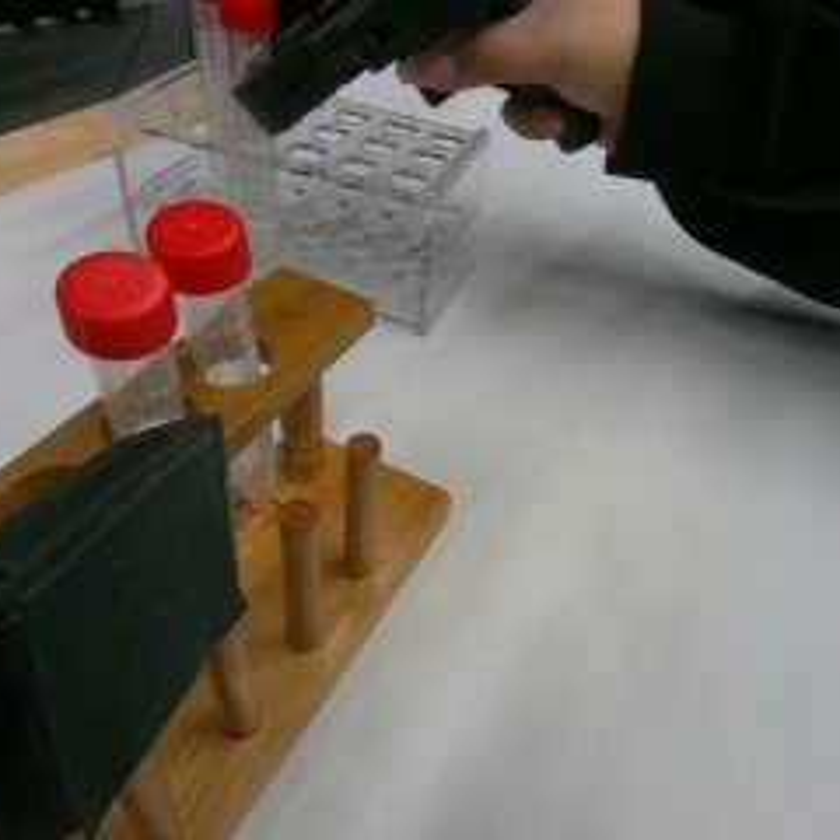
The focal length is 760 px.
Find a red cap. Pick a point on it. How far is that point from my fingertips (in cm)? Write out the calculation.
Where the fingertips would meet: pixel (587, 464), depth ≈ 11.2 cm
Red cap: pixel (113, 292), depth ≈ 14.4 cm
Ahead = object depth − fingertip depth = 14.4 − 11.2 = 3.2 cm
Right of the fingertips ≈ -8.7 cm
Down from the fingertips ≈ -3.1 cm
Distance = √(ahead² + right² + down²) = √(3.2² + (-8.7)² + (-3.1)²) = 9.8 cm
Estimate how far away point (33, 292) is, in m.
0.34
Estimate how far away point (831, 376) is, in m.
0.39
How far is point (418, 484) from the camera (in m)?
0.27
